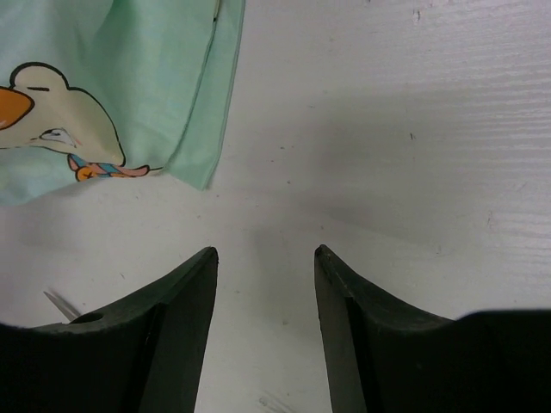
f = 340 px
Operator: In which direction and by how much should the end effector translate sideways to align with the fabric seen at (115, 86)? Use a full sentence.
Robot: Relative to the jaws, the side-to-side position of the fabric is 81 mm left.
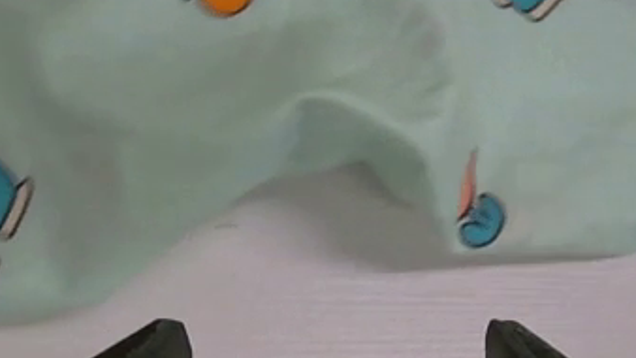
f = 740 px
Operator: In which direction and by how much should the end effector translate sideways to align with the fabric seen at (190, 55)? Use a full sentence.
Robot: Relative to the jaws, the side-to-side position of the fabric is 54 mm left.
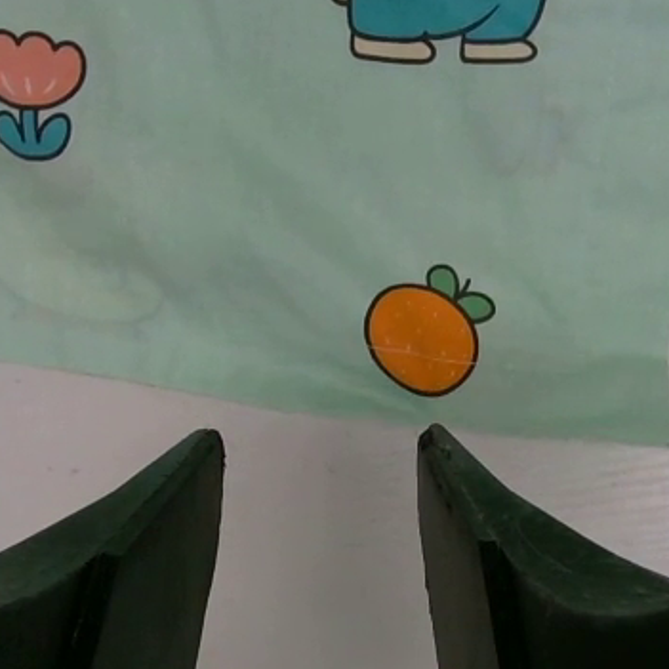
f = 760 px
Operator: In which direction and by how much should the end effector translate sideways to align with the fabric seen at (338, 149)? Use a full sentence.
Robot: Relative to the jaws, the side-to-side position of the fabric seen at (338, 149) is 4 mm right.
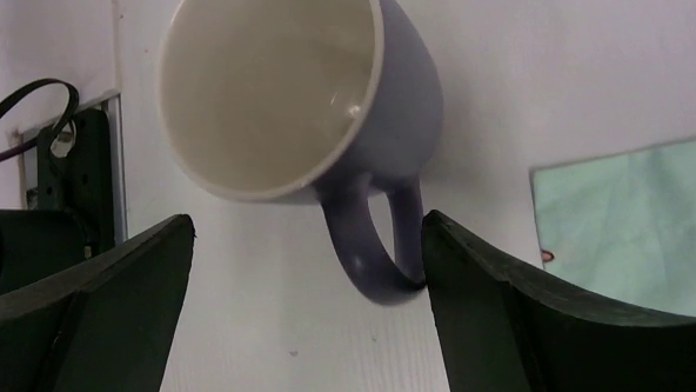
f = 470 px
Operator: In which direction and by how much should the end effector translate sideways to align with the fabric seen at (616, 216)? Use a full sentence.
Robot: Relative to the jaws, the side-to-side position of the fabric is 114 mm right.
